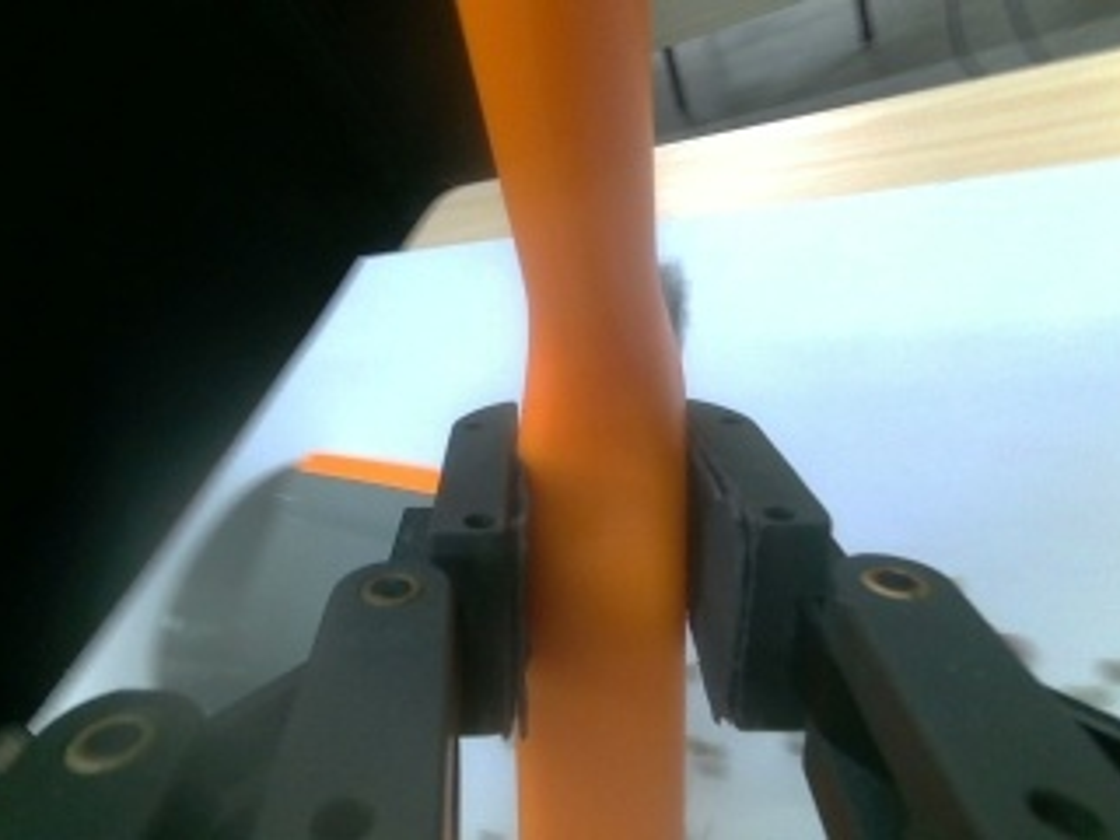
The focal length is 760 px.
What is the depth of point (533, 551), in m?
0.088
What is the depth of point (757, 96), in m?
1.520
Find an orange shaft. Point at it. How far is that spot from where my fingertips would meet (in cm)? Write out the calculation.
Where the fingertips would meet: at (587, 462), depth: about 11.2 cm
Orange shaft: at (558, 50), depth: about 7.4 cm
Forward = object depth - fingertip depth = 7.4 - 11.2 = -3.8 cm
Right of the fingertips: about -0.6 cm
Down from the fingertips: about -4.3 cm
Total distance = sqrt(forward^2 + right^2 + down^2) = sqrt((-3.8)^2 + (-0.6)^2 + (-4.3)^2) = 5.8 cm
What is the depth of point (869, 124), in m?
0.398
